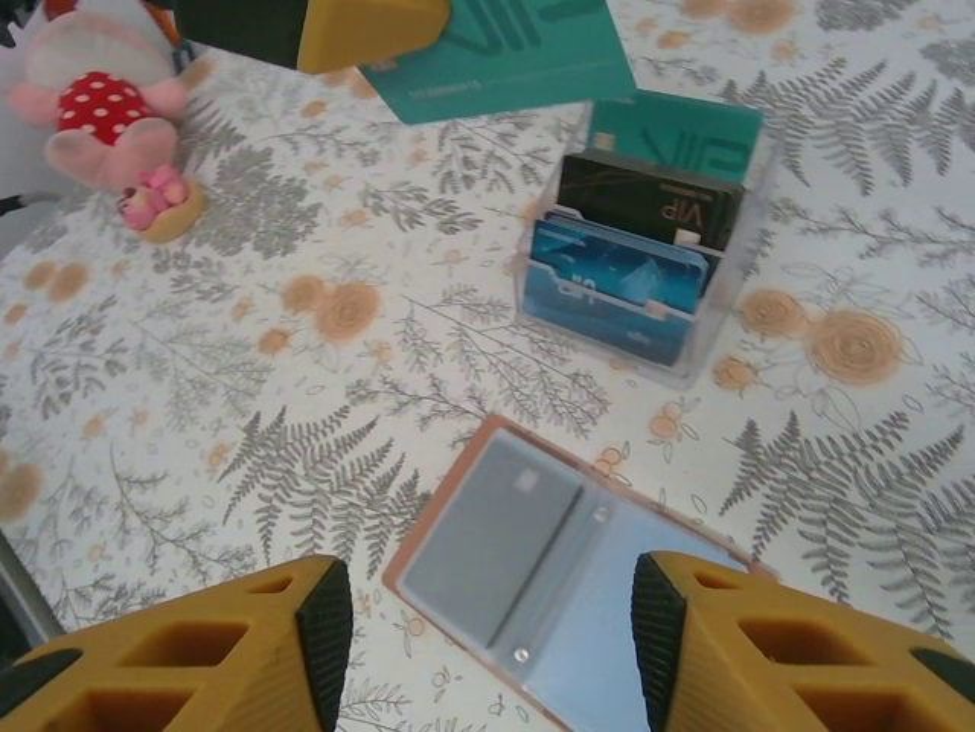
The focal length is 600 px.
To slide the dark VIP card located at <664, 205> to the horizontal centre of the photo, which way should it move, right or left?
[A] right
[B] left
B
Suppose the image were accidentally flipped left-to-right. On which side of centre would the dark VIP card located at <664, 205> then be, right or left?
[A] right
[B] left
B
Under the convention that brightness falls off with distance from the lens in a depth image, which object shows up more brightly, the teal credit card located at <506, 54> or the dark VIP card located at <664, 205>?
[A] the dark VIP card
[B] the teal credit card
B
